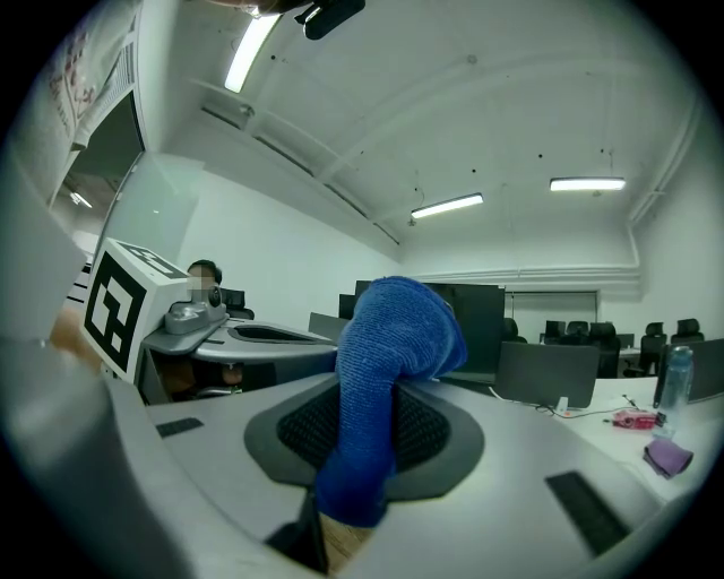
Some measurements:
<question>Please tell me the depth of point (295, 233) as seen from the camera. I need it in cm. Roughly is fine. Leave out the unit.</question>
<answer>254</answer>
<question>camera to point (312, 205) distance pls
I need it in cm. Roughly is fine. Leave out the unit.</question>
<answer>277</answer>
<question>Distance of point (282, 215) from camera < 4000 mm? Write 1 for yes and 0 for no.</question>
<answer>1</answer>
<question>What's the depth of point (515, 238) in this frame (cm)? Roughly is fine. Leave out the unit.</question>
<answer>244</answer>
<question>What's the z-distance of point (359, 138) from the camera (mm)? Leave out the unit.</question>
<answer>2000</answer>
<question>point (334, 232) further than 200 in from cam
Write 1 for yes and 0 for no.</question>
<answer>0</answer>
